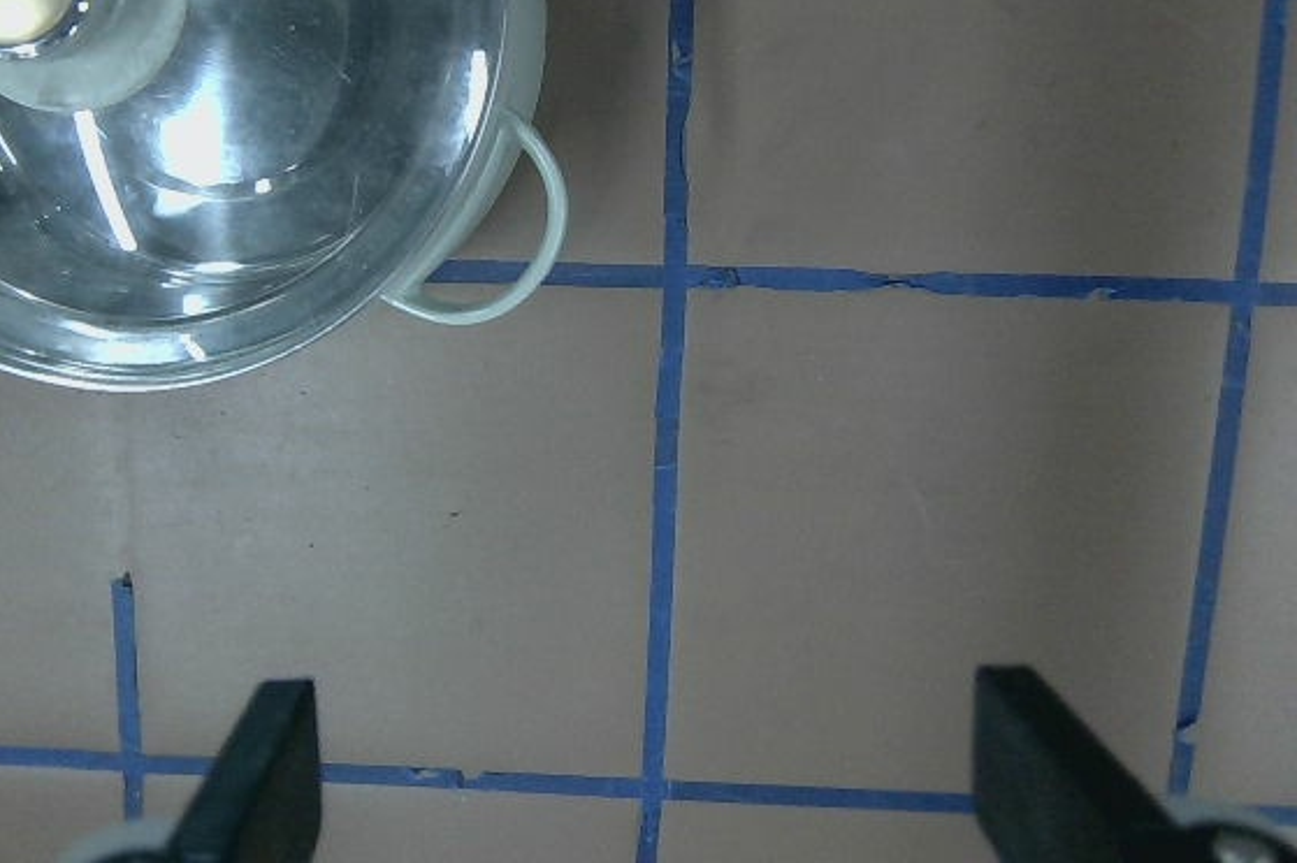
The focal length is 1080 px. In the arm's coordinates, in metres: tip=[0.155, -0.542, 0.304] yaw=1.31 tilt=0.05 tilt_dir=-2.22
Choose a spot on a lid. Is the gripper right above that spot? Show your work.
Lid: at (161, 5)
Where the gripper would land: (623, 374)
Offset right in the image ~ -0.121 m
Offset up in the image ~ 0.128 m
Image right, in the arm's axes = (cos(yaw), sin(yaw)) = (cos(1.31), sin(1.31)) = (0.258, 0.966)
Image up, in the arm's axes = (-sin(yaw), cos(yaw)) = (-0.966, 0.258)
Move = offset right * image right + offset up * image up = -0.121 * (0.258, 0.966) + 0.128 * (-0.966, 0.258) = (-0.155, -0.084) m
New position = tip + move = (0.155, -0.542) + (-0.155, -0.084) = (0.000, -0.626) m
Distance to move = sqrt((-0.155)**2 + (-0.084)**2) = 0.176 m
Lined up (within 0.02 m)? 0.176 >= 0.02, so no
